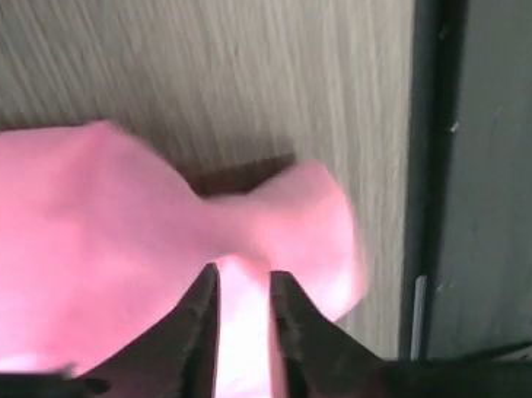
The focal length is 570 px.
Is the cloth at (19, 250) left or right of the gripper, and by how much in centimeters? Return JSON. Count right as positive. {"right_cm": -7.4}
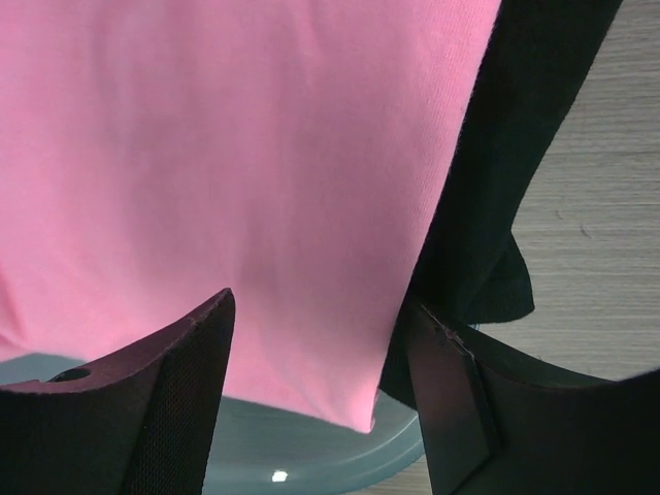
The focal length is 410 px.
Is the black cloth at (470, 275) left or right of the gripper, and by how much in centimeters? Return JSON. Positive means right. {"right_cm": 4.6}
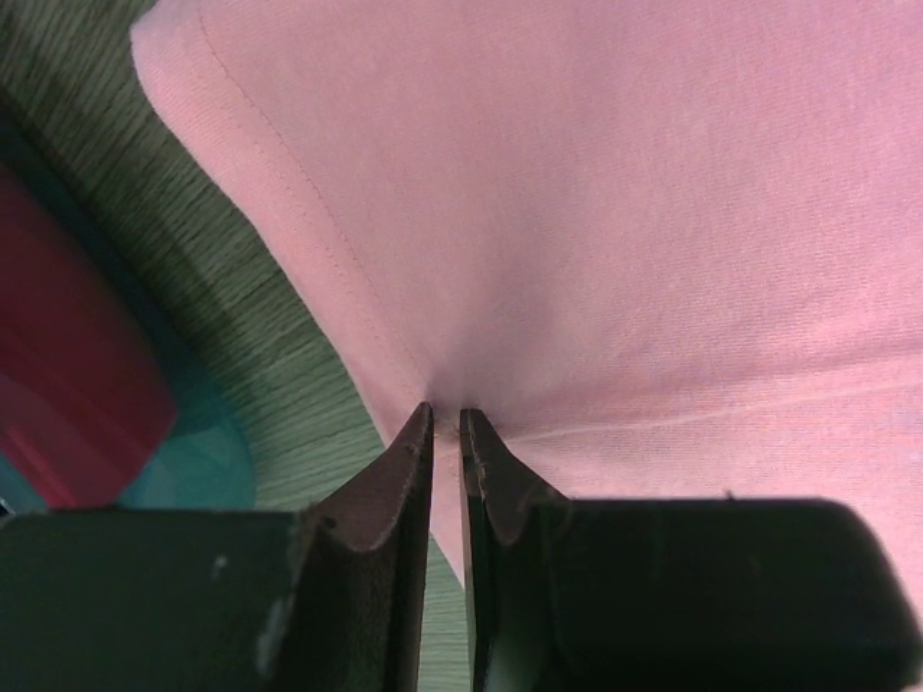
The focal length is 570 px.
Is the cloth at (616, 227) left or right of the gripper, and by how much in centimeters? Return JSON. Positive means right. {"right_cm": 3.5}
